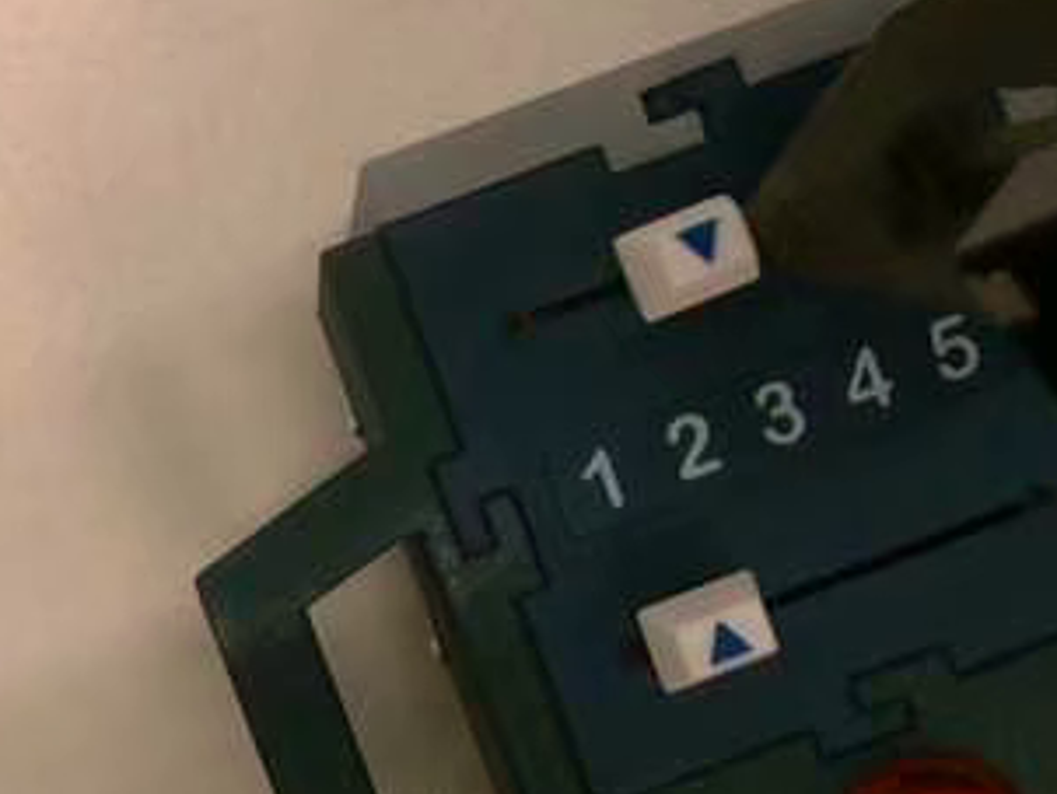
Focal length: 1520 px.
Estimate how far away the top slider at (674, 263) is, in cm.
22.4
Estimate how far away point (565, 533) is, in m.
0.241
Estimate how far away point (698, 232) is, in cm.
22.4
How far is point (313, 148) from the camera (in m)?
0.321
